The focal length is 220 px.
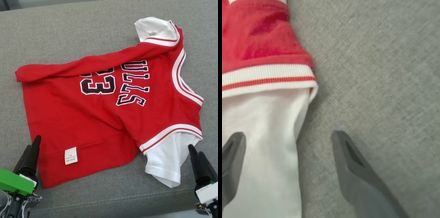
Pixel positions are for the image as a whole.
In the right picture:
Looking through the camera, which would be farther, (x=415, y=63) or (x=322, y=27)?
(x=322, y=27)

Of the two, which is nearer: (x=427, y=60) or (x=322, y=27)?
(x=427, y=60)

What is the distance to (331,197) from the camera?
0.107 m

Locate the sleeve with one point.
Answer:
(245, 148)

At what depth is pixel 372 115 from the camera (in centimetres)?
10.4

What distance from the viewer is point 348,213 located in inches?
4.02

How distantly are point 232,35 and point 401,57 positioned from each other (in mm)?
90

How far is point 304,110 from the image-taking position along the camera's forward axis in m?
0.115

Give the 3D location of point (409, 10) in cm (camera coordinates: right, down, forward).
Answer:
(3.2, -4.2, 10.4)

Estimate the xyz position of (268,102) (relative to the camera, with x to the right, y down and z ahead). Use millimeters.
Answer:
(-32, -3, 111)

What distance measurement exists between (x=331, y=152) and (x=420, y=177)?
0.039 metres

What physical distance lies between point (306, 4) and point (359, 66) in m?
0.063

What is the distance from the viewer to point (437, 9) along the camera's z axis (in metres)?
0.098

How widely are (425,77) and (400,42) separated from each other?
0.019 meters

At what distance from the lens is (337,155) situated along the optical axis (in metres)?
0.094

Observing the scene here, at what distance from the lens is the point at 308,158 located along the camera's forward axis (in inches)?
4.60

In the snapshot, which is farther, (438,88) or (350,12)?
(350,12)

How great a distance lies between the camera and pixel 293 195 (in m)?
0.111
